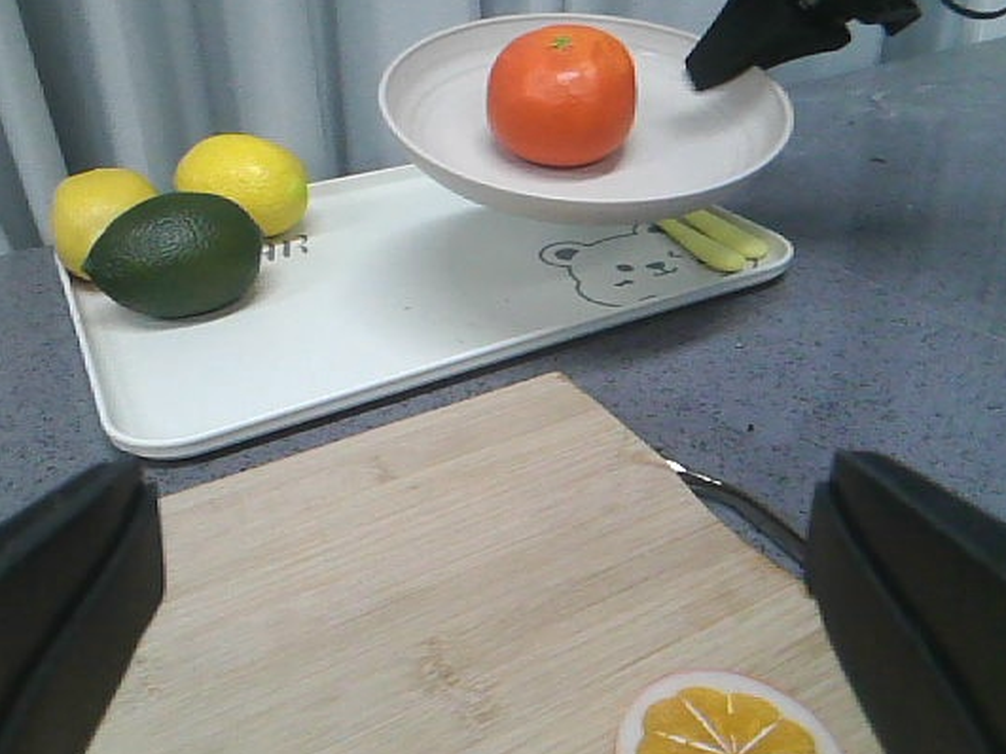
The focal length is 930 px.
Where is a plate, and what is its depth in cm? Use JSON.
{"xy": [694, 150], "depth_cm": 46.9}
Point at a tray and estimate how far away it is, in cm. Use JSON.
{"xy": [408, 285], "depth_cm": 51.2}
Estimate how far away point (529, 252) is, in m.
0.546
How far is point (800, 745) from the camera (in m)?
0.245
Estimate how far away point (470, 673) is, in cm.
26.9
